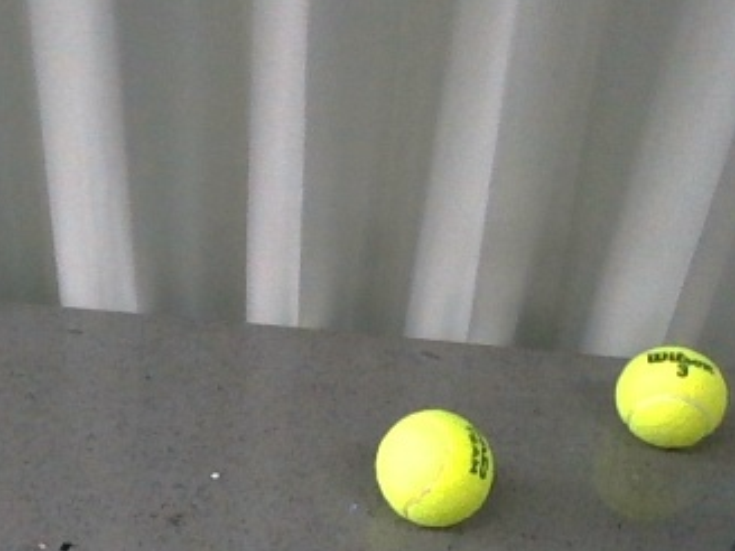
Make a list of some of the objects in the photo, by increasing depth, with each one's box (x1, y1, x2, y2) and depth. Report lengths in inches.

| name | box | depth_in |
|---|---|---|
| yellow tennis ball | [376, 410, 495, 526] | 19.2 |
| yellow tennis ball | [616, 345, 728, 448] | 22.9 |

